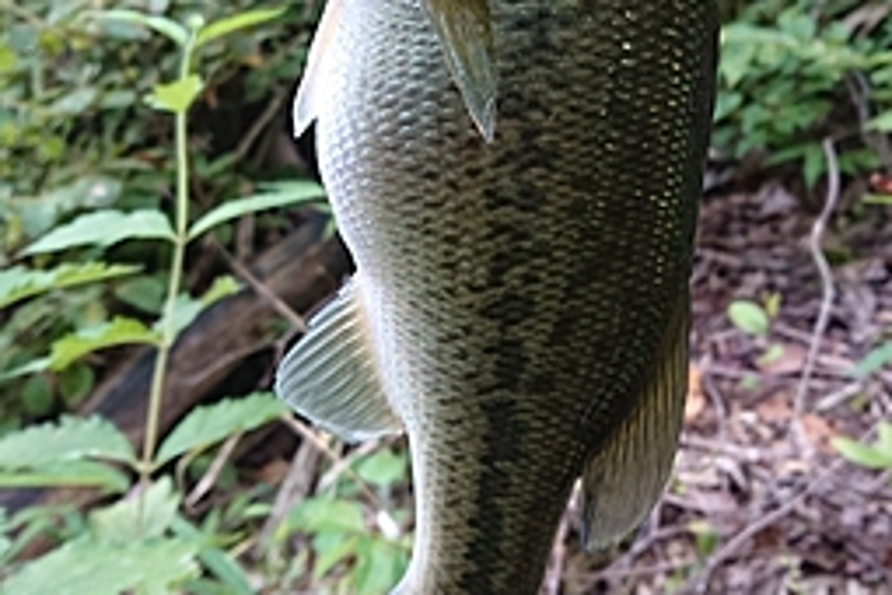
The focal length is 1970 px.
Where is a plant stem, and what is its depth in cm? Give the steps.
Location: (173, 278)
Endpoints: (141, 498), (194, 29)
Size in the image = sqrt((194 - 141)^2 + (498 - 29)^2) = 472 px
Actual size: about 18.3 cm
Distance = focal length * actual size / size in the image = 1970 * 18.3 / 472 = 76.4 cm
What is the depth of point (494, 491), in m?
0.630
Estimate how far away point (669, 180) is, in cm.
59.5
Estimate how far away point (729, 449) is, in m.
0.997
